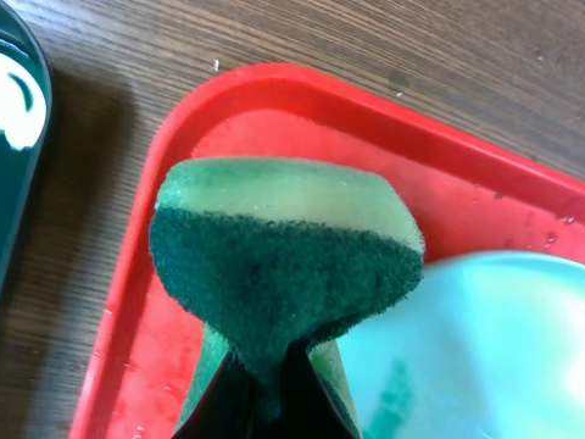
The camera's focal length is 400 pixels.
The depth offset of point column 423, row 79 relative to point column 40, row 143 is 4.0 cm.
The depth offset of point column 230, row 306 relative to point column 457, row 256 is -11.7 cm.
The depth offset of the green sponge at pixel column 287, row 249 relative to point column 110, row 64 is -6.5 cm.
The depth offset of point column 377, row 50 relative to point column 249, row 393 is 9.2 cm.
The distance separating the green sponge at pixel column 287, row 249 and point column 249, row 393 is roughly 2.8 cm.
